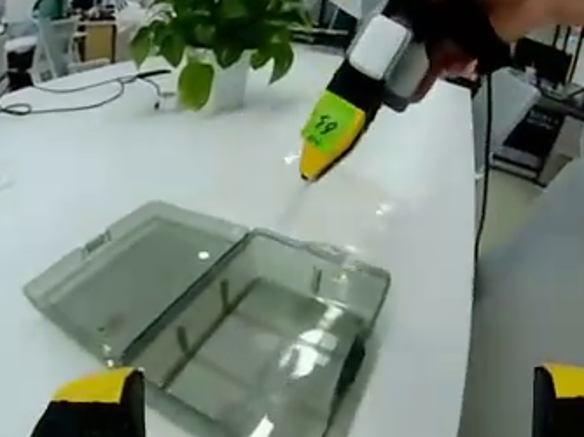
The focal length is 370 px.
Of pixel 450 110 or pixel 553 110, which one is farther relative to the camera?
pixel 553 110

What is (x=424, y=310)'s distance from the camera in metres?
0.30

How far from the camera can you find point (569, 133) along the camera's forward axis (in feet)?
7.21

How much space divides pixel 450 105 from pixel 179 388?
1.17m

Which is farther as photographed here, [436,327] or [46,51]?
[46,51]

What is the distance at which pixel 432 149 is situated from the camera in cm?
67.1

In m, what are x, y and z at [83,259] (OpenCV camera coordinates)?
(-0.174, 0.034, 0.269)

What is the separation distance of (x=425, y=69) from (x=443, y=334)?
0.684 feet

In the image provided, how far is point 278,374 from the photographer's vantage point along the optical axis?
0.23 m

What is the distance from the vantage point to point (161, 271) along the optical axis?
277 millimetres

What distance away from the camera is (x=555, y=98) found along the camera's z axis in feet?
7.43

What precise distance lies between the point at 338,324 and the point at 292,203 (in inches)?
7.38

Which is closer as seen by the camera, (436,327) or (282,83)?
(436,327)

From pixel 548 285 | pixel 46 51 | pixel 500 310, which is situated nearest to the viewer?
pixel 548 285

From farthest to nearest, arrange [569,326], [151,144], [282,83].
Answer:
[282,83] → [151,144] → [569,326]

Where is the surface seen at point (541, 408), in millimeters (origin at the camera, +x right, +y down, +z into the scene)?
(65, 52, 72)

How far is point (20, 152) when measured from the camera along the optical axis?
0.48 m

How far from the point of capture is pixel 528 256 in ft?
0.95

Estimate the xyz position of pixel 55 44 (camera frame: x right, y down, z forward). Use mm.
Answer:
(-1321, -917, 1538)

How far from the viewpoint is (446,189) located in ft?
1.71

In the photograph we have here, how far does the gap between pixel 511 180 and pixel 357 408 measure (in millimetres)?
2891

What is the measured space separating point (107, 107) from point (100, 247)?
1.748ft

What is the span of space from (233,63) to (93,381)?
0.66 metres
